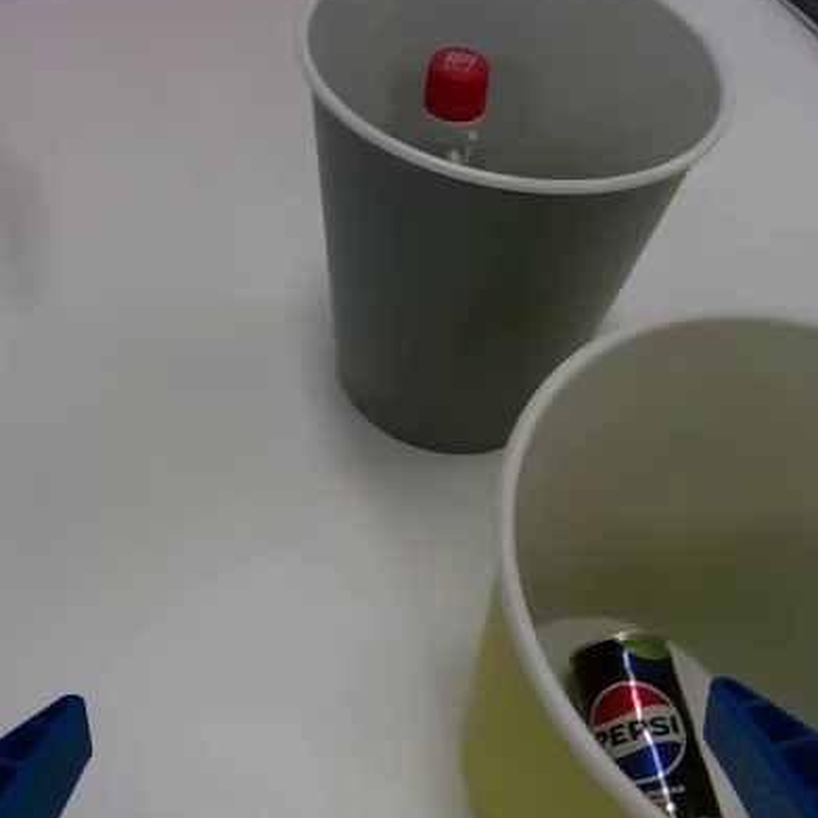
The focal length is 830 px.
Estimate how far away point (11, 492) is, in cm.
48.5
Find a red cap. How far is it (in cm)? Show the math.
Pixel: (455, 84)
Opposite edges: (452, 122), (461, 49)
Apparent size = √((461 − 452)² + (122 − 49)²) = 74 px
Real size ≈ 3.4 cm
Distance from the camera = focal length × real size ÷ apparent size = 830 × 3.4 ÷ 74 = 38.1 cm
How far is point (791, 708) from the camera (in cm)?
41.4
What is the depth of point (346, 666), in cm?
44.6
